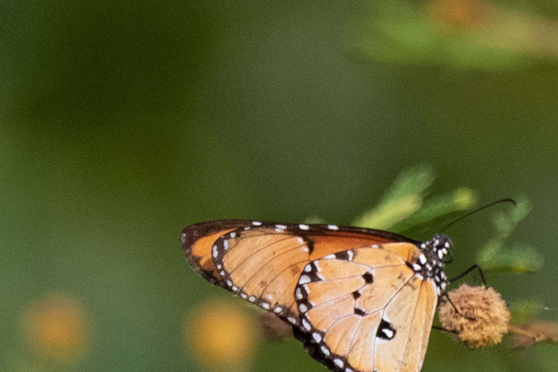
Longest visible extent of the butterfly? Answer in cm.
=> 4.2 centimetres
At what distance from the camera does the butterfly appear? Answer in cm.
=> 18.6 centimetres
